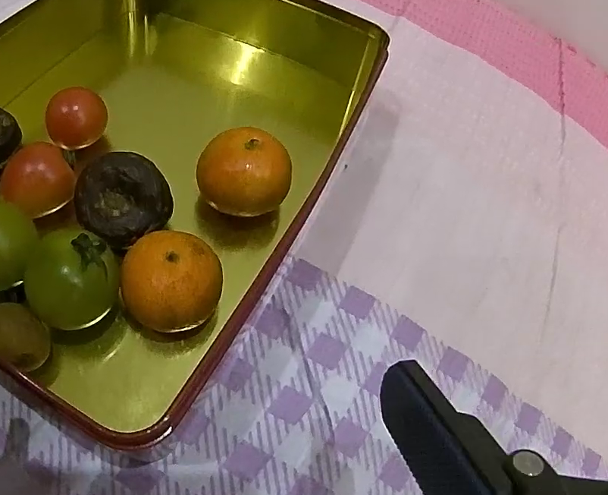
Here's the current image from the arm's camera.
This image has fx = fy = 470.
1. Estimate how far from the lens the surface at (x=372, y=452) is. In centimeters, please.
Approx. 16.5 centimeters
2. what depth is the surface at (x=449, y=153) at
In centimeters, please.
Approx. 26.5 centimeters
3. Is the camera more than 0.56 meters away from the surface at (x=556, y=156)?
No
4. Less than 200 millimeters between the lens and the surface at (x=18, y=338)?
Yes
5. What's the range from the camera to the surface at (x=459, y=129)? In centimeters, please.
Approx. 28.0 centimeters
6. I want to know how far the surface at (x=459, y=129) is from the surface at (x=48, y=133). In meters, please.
Approx. 0.237 meters
